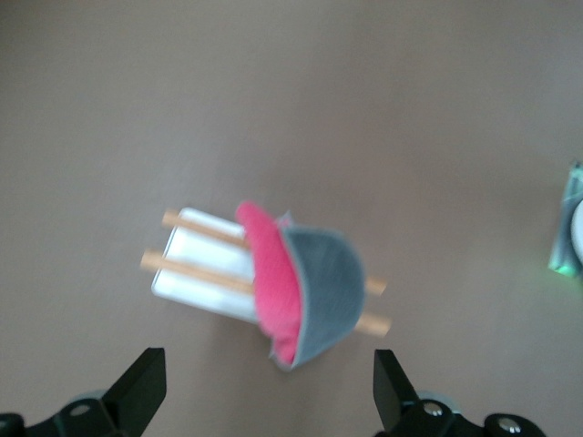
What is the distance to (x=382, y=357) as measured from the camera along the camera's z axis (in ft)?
0.456

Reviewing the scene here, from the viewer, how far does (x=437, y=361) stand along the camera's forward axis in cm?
48.8

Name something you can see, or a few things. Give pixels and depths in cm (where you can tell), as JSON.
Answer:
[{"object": "rack", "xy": [205, 269]}, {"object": "towel", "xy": [310, 287], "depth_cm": 31.1}]

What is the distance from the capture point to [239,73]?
1.562 ft

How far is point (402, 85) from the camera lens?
539 millimetres

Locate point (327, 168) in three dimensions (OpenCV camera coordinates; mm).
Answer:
(46, -74, 488)

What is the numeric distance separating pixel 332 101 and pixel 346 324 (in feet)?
1.058

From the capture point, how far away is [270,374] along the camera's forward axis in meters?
0.430

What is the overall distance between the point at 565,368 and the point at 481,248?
0.228 metres

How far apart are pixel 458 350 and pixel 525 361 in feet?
0.387

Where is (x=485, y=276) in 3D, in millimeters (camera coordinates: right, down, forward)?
(287, 81, 527)

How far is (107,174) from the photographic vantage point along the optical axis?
1.368 feet

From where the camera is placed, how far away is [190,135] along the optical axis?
0.448 m

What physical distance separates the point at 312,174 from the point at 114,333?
310 millimetres

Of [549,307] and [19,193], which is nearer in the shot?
[19,193]

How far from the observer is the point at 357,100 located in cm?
51.6

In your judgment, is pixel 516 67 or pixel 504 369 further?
pixel 516 67

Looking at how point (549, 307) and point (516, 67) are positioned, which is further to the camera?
point (516, 67)
